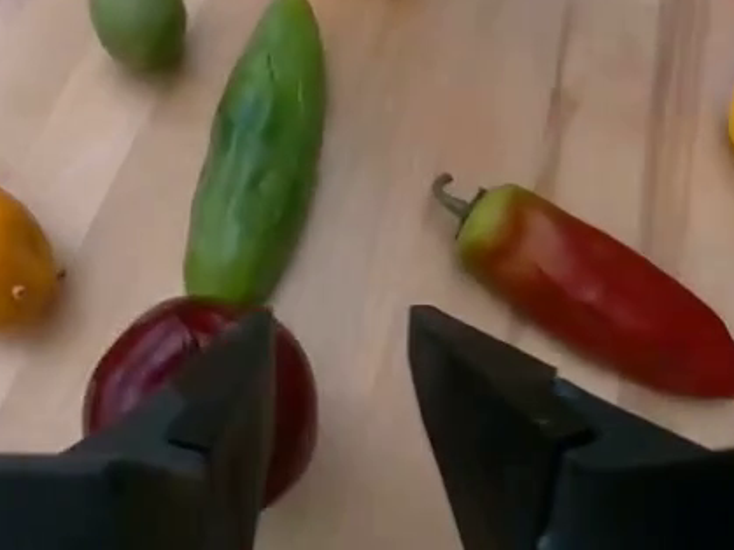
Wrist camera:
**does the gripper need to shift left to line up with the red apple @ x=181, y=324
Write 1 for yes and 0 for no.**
1

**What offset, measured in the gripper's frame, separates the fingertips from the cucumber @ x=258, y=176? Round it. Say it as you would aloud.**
one inch to the left; zero inches up; five inches forward

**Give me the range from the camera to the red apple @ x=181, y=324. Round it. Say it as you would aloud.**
six inches

